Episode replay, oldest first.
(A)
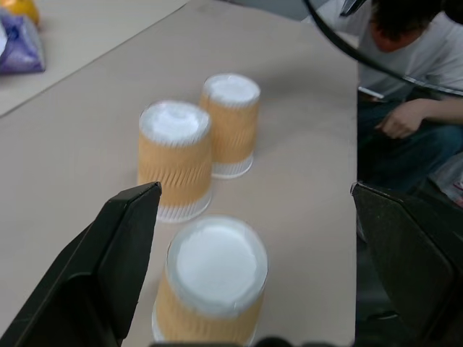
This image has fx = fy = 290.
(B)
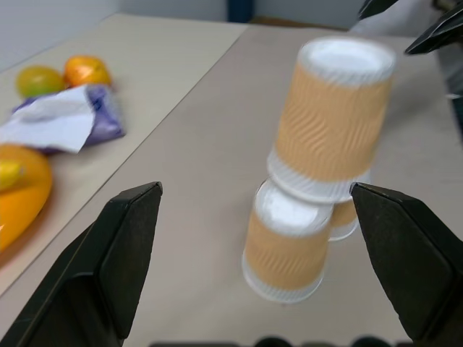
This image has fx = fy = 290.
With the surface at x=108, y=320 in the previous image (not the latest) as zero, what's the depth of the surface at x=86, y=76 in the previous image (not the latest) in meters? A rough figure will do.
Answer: 0.33 metres
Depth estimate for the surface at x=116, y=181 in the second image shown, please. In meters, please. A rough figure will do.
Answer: 0.33 metres
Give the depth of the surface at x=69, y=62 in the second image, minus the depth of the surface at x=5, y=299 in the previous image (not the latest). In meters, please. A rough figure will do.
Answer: 0.26 metres
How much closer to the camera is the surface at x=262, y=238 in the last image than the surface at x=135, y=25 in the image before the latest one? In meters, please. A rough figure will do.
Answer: 0.34 metres
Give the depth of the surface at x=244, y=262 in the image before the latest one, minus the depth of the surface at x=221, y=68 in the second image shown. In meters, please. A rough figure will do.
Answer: -0.38 metres
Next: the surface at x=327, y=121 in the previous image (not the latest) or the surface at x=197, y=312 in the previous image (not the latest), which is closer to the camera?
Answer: the surface at x=197, y=312 in the previous image (not the latest)
